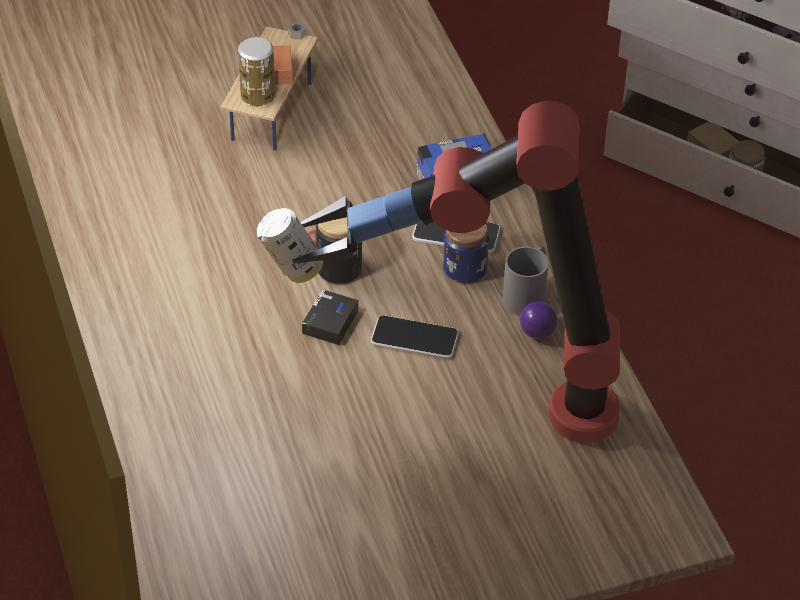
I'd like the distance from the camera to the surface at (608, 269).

4.97 m.

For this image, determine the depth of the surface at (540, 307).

3.53 m.

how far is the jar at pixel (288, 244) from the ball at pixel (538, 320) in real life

0.57 m.

